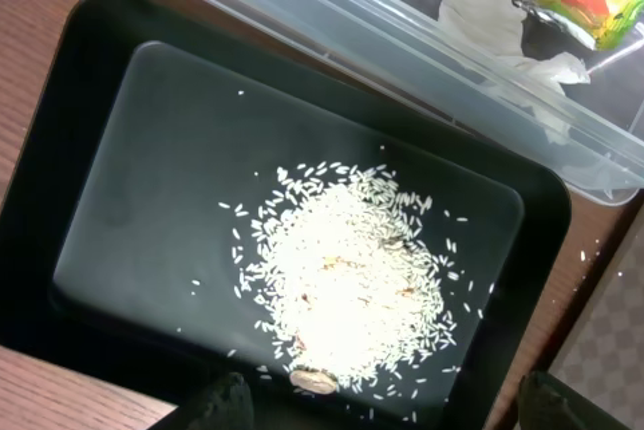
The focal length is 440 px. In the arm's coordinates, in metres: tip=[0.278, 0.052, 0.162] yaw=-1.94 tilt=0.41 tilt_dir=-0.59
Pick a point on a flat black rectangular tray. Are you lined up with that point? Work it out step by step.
Flat black rectangular tray: pixel (113, 161)
Spot straight below the gripper: (354, 282)
Offset right in the image ≈ -0.140 m
Offset up in the image ≈ 0.070 m
Image right, in the arm's axes = (cos(yaw), sin(yaw)) = (cos(-1.94), sin(-1.94)) = (-0.361, -0.933)
Image up, in the arm's axes = (-sin(yaw), cos(yaw)) = (0.933, -0.361)
Move = offset right × image right + offset up × image up = -0.140 × (-0.361, -0.933) + 0.070 × (0.933, -0.361) = (0.116, 0.105) m
Target = tip + move = (0.278, 0.052) + (0.116, 0.105) = (0.394, 0.157) m
Length of the move = √(0.116² + 0.105²) = 0.156 m
Lined up (within 0.02 m)? 0.156 ≥ 0.02, so no
